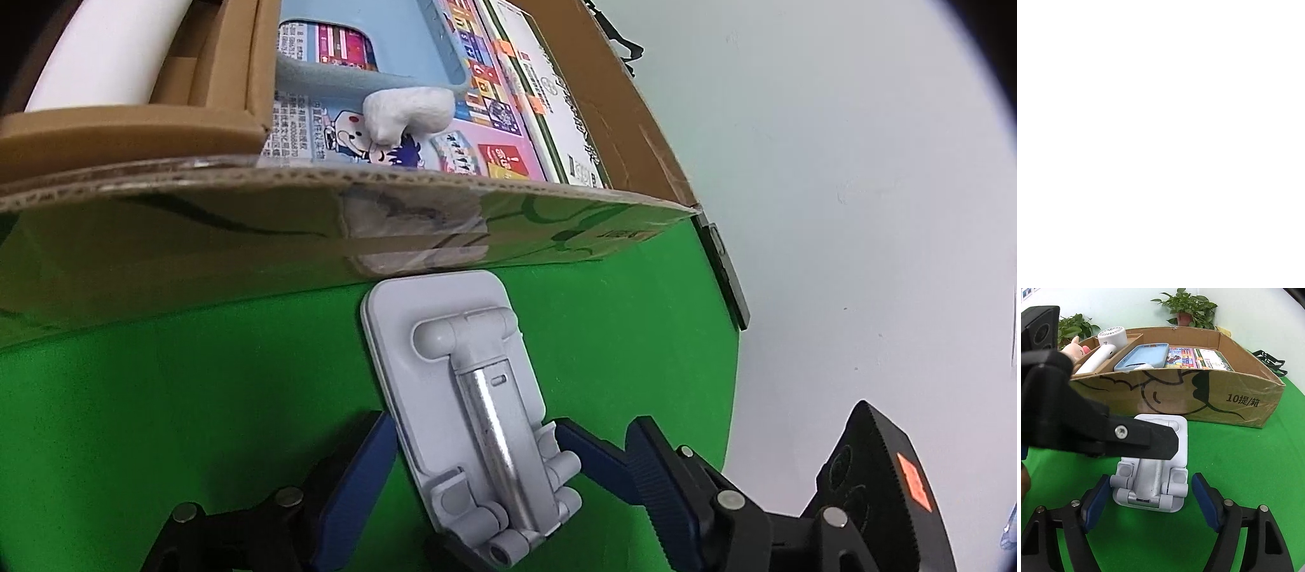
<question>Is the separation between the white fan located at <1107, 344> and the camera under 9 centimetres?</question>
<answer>nope</answer>
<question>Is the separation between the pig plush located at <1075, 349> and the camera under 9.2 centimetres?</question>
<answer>nope</answer>
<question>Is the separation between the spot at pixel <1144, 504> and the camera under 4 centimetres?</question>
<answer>nope</answer>
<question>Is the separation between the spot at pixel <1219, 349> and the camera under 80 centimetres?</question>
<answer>yep</answer>
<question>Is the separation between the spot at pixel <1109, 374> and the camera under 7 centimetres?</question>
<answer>nope</answer>
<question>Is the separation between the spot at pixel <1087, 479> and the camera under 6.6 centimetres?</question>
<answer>nope</answer>
